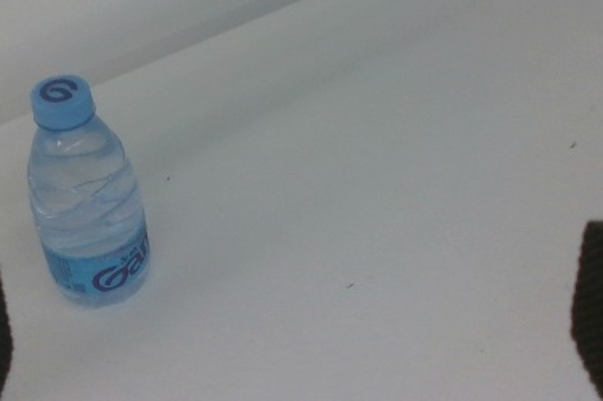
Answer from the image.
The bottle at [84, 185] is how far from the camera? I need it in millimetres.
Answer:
I'd estimate 420mm.
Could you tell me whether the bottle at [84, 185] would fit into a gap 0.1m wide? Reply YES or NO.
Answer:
YES
